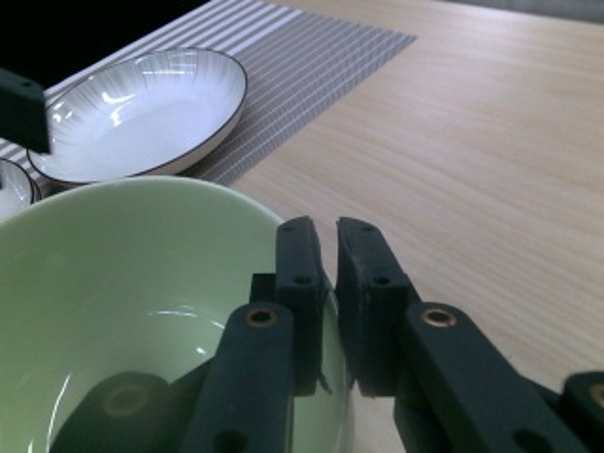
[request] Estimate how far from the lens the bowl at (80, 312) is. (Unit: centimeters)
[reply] About 15.3 centimeters.
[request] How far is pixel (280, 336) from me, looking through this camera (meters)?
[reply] About 0.064 meters.
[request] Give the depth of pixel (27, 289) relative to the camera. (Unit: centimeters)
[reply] About 13.3 centimeters.
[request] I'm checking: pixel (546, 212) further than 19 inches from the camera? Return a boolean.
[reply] False
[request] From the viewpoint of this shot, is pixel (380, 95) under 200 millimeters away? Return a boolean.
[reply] False
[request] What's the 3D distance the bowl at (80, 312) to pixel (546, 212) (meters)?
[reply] About 0.242 meters.
